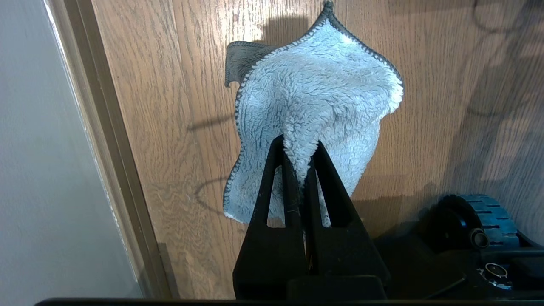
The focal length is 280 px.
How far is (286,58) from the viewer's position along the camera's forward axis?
139 mm

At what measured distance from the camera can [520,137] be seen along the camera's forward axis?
0.482m

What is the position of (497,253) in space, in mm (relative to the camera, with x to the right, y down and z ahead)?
(300, 126, 368)

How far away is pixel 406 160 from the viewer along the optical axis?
0.502 metres

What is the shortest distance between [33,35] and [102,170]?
7.61 inches

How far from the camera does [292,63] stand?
0.137 meters

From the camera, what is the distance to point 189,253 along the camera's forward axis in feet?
1.939

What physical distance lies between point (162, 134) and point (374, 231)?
1.478 ft

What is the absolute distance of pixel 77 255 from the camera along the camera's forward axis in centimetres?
38.0

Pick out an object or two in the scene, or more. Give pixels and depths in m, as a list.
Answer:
- cloth [315,89]: 0.130 m

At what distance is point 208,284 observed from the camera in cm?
63.0

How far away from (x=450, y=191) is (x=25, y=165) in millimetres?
653

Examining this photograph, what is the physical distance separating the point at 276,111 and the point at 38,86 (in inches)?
13.16

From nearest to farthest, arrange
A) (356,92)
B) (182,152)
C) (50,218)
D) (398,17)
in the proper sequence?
(356,92), (50,218), (398,17), (182,152)

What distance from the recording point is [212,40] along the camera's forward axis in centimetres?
41.8

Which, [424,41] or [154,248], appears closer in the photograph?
[424,41]

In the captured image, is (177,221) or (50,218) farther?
(177,221)

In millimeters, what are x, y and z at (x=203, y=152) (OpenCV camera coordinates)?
(-122, -10, 495)
